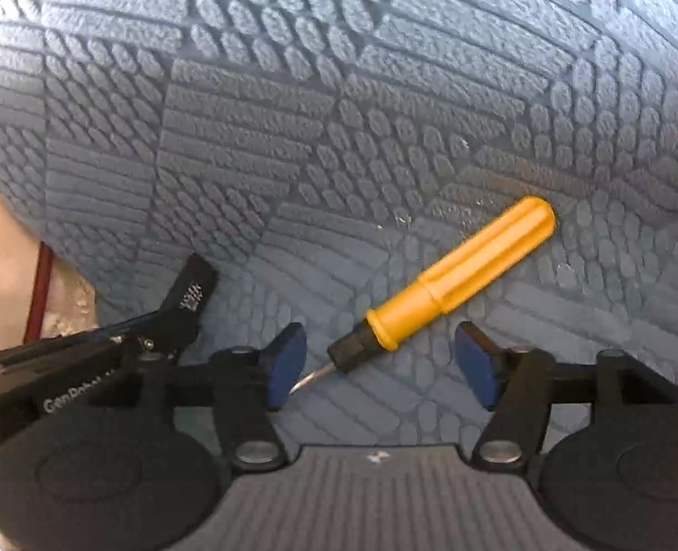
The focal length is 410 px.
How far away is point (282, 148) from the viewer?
17.8cm

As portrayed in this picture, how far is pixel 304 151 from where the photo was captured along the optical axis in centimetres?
17.8

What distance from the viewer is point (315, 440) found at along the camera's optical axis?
7.68 inches

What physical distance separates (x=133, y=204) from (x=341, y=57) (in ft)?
0.511

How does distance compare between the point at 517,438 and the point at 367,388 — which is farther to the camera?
the point at 367,388

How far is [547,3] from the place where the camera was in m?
0.097

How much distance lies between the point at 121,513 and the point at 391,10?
146 millimetres

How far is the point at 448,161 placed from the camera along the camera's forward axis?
0.553 feet

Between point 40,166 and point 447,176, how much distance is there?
228mm

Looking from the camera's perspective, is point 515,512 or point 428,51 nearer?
point 515,512

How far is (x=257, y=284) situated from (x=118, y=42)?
15.6 centimetres

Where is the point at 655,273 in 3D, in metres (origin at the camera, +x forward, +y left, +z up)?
(0.156, -0.150, -0.003)

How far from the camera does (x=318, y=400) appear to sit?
204mm

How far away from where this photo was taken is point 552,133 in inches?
5.60

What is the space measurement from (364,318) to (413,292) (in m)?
0.026

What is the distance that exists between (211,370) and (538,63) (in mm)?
138

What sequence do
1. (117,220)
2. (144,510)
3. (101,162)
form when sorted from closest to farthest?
(144,510)
(101,162)
(117,220)

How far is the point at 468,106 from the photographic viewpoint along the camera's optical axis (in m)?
0.142

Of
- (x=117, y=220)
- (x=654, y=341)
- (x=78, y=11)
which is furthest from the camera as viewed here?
(x=117, y=220)

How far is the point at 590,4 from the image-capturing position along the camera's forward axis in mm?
92

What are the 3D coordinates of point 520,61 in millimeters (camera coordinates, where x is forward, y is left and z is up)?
(119, -62, 73)

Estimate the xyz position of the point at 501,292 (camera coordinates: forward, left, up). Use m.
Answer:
(0.188, -0.077, -0.009)

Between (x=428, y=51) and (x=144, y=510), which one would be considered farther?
(x=428, y=51)
